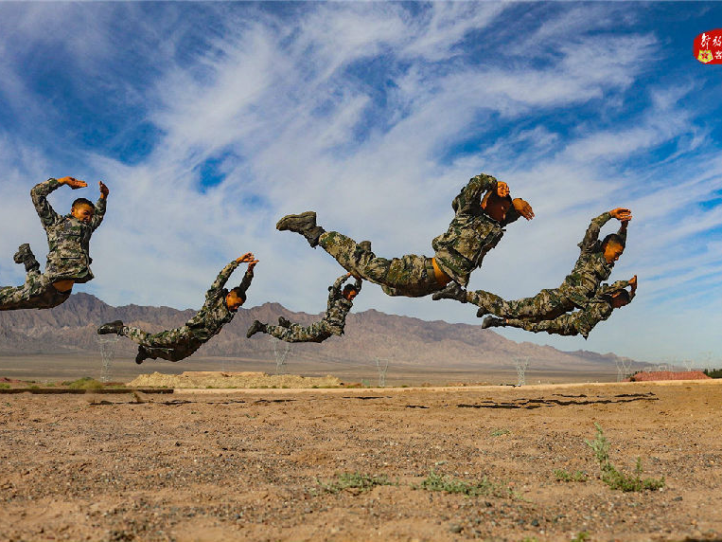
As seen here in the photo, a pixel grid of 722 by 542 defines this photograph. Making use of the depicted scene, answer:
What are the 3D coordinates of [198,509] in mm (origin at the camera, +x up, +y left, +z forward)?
(-2162, 1477, 4836)

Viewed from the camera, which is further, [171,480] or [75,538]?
[171,480]

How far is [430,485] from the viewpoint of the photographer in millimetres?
5638

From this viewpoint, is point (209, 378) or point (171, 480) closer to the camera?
point (171, 480)

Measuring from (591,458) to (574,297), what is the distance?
7.13 meters

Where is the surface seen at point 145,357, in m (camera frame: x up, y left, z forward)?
(-2.47, 6.14, 15.15)

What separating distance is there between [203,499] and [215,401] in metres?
13.9

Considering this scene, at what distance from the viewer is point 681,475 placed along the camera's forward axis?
641 centimetres

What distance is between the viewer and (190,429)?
10662 mm

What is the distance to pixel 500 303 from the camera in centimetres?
1372

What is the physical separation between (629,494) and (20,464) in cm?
711

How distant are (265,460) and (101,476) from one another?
202 centimetres

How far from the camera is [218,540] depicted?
4.11 metres

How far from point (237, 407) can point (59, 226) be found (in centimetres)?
696

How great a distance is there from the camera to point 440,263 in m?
12.4

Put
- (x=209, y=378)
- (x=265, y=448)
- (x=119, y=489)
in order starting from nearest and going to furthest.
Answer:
(x=119, y=489)
(x=265, y=448)
(x=209, y=378)

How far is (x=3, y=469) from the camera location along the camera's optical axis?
6.34 meters

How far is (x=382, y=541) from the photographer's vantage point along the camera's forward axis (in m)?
4.09

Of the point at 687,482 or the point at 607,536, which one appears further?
the point at 687,482

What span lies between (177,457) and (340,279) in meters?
8.75

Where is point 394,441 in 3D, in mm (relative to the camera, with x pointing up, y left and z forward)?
(-2927, -571, 9180)

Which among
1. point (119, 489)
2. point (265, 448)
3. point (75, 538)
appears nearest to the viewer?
point (75, 538)

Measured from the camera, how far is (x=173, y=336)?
14604 millimetres
